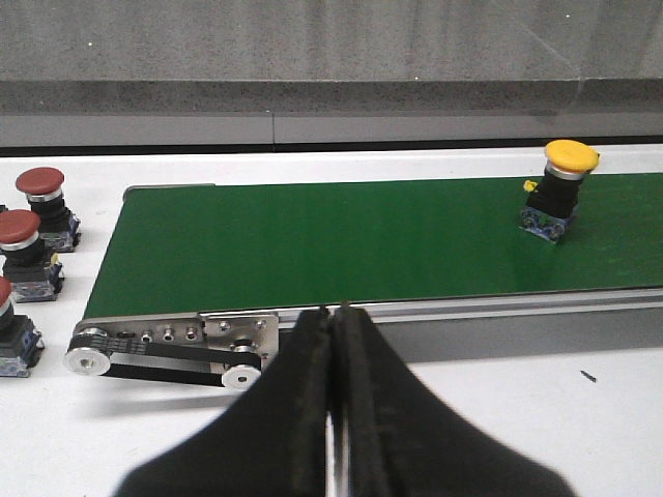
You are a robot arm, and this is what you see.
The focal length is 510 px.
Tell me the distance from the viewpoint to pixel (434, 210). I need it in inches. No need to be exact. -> ~17 in.
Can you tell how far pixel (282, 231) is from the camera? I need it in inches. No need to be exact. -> ~16 in.
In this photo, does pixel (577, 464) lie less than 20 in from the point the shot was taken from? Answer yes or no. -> Yes.
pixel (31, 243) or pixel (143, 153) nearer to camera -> Pixel (31, 243).
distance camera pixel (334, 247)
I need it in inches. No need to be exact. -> ~16 in.
